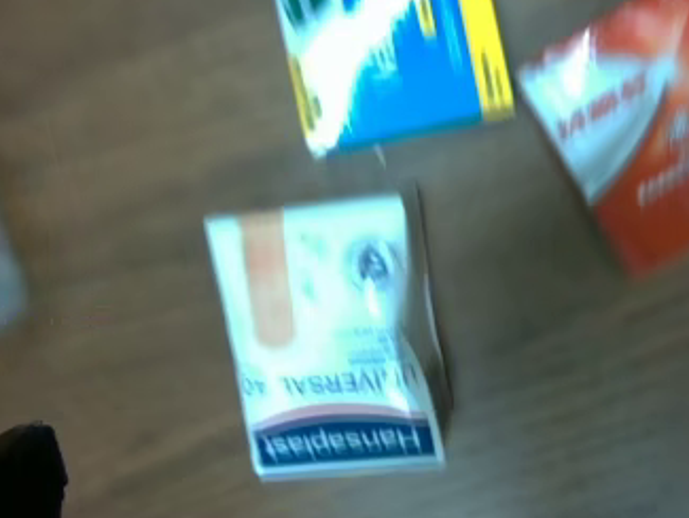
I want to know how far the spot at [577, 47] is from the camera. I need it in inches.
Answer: 9.2 inches
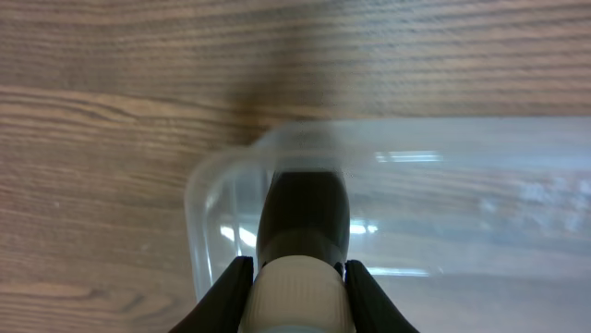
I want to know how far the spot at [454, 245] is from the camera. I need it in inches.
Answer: 8.3 inches
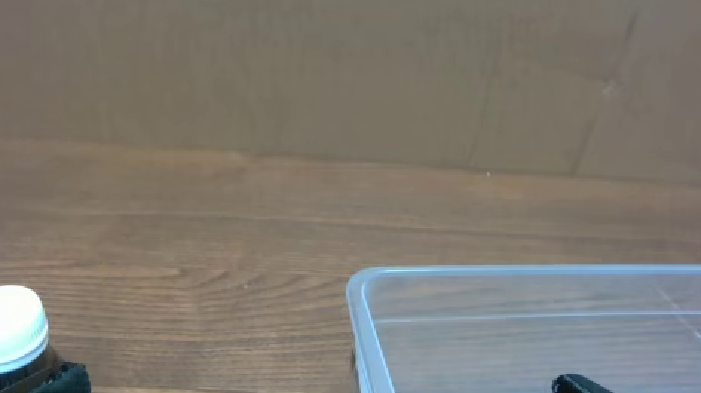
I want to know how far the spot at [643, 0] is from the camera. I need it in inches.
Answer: 22.2 inches
